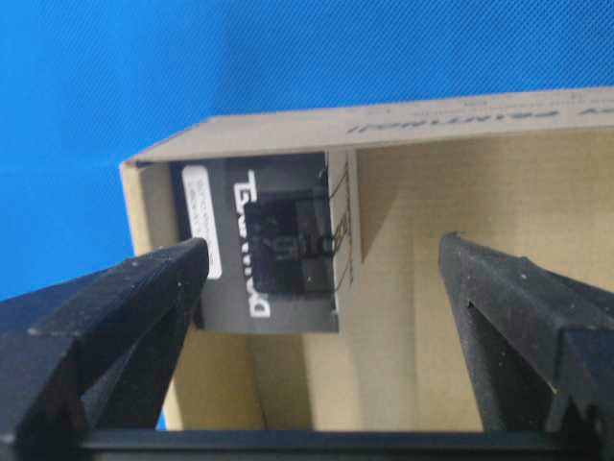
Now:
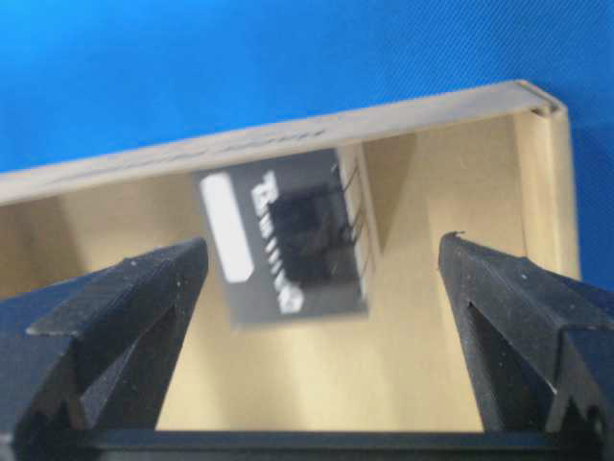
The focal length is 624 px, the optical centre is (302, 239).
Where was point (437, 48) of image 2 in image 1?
out of view
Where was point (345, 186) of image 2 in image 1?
moved
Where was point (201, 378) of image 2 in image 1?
[384, 379]
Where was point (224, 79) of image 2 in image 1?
[514, 29]
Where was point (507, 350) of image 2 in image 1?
on the gripper
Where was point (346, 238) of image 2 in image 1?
moved
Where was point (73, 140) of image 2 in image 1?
[294, 88]
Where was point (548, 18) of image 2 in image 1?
out of view
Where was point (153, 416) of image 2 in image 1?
on the gripper
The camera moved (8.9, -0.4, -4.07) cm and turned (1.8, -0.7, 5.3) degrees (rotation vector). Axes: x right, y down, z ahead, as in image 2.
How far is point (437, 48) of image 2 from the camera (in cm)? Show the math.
Same point in image 1: out of view, so can't triangulate
Depth ≈ 21.5 cm
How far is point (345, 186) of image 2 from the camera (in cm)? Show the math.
Same point in image 1: it moved, so can't triangulate
Depth ≈ 19.0 cm
